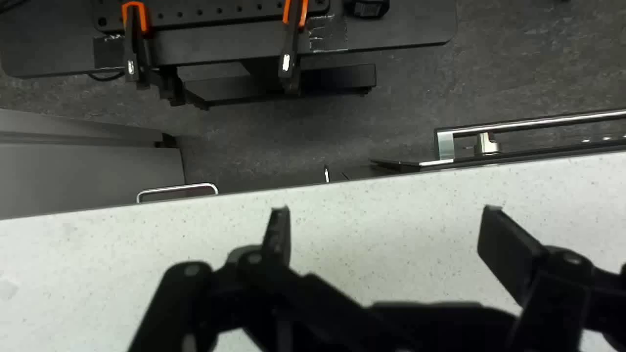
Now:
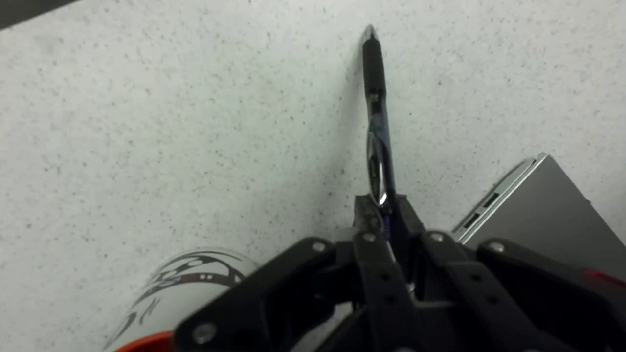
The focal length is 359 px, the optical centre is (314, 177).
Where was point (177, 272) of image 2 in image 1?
out of view
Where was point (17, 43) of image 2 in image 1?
[54, 223]
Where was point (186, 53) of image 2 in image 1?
[137, 252]
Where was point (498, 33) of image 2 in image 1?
hidden
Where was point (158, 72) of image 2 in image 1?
[118, 258]
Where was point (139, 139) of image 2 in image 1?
[96, 290]
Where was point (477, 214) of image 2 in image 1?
out of view
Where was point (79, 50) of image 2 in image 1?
[82, 234]
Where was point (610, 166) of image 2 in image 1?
out of view
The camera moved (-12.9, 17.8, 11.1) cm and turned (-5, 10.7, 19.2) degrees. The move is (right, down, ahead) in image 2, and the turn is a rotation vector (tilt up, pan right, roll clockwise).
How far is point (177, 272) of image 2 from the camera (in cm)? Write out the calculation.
In image 1: out of view, so can't triangulate
Estimated depth ≈ 18.6 cm
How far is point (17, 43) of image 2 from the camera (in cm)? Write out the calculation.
In image 1: (54, 223)
Lens distortion: small
With the camera's turn undone = (54, 223) rotated by (5, -10.7, -19.2) degrees = (-26, 304)
Parallax in y = 304 - 43 = 261 px
Pixels from centre = 304 - 177 = 127 px
Depth = (focal length * move down - pixels from centre * move ahead) / parallax = (359 * 17.8 - 127 * 11.1) / 261 = (6390.2 - 1409.7) / 261 = 4980.5 / 261 = 19.1 cm
